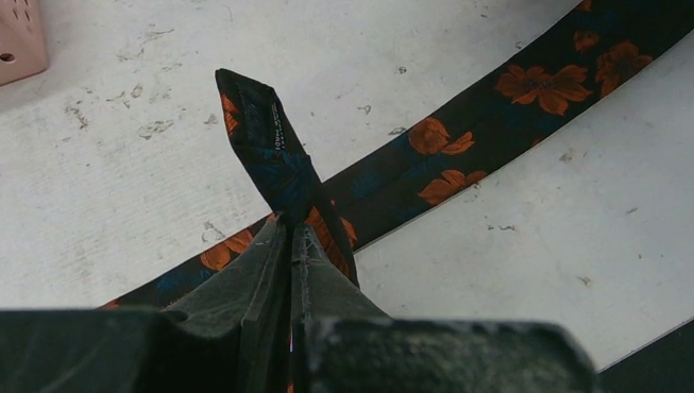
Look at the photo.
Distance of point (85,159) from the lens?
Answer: Approximately 26.4 cm
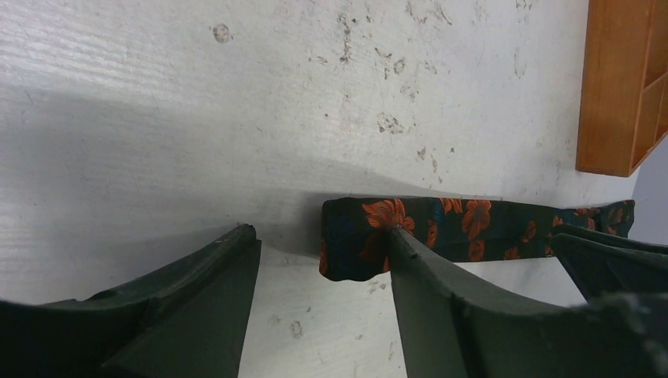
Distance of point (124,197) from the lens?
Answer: Approximately 12.0 cm
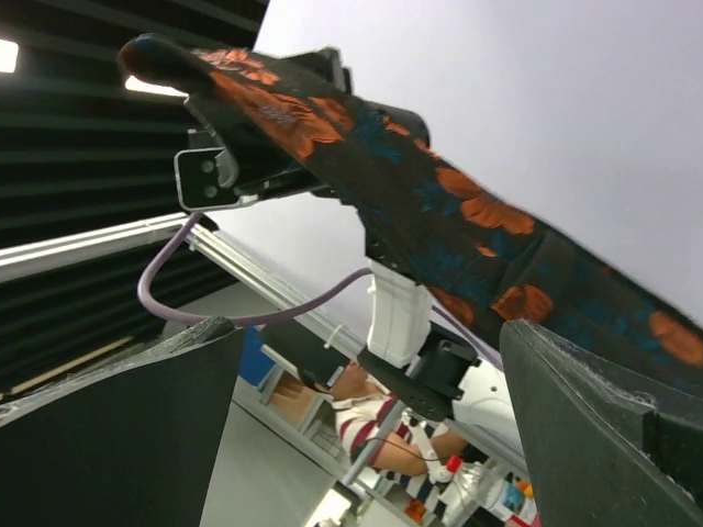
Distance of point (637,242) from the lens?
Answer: Approximately 66.0 cm
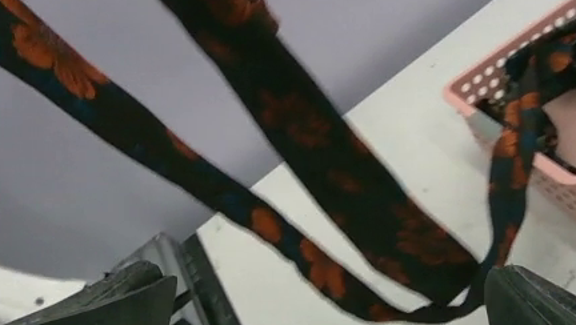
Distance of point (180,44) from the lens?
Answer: Approximately 72.7 cm
